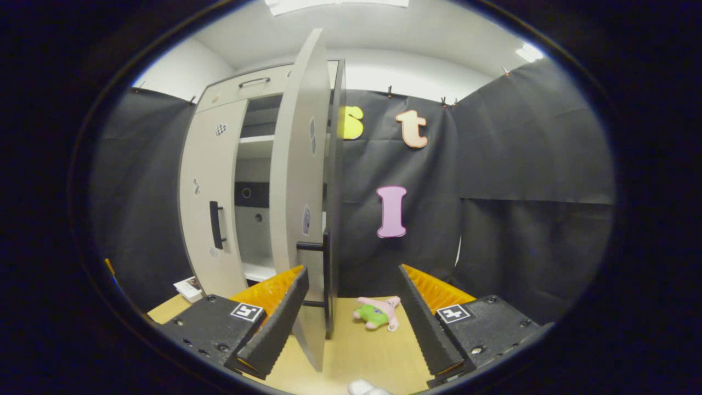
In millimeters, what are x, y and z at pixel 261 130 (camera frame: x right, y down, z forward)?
(-410, -369, 663)

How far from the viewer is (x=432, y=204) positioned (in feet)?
3.248

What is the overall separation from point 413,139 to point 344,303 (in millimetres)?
1133

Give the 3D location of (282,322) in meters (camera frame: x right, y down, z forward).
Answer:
(-0.040, 0.080, 0.073)

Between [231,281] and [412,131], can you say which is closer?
[231,281]

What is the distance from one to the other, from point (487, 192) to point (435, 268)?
25.14 inches

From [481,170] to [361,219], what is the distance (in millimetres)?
767

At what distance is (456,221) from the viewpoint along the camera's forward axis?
3.201 ft

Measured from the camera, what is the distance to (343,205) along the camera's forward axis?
0.946m

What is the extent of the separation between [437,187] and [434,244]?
1.326ft

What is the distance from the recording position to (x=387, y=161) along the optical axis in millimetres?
948

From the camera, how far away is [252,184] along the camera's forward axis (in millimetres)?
718

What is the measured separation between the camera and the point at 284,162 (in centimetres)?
14.3

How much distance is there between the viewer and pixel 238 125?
37.6cm

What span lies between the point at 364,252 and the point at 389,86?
127.9 cm

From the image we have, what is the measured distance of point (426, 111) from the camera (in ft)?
3.259

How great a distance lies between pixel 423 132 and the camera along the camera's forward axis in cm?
98.6

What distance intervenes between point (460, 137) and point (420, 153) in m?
0.348

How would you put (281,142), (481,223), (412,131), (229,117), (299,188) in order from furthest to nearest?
(412,131) → (481,223) → (229,117) → (299,188) → (281,142)

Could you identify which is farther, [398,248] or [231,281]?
[398,248]

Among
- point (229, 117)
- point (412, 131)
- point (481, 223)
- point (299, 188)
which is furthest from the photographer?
point (412, 131)

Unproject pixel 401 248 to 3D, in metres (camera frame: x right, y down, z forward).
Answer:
(0.298, 0.315, 0.989)

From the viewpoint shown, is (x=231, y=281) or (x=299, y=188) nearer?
(x=299, y=188)
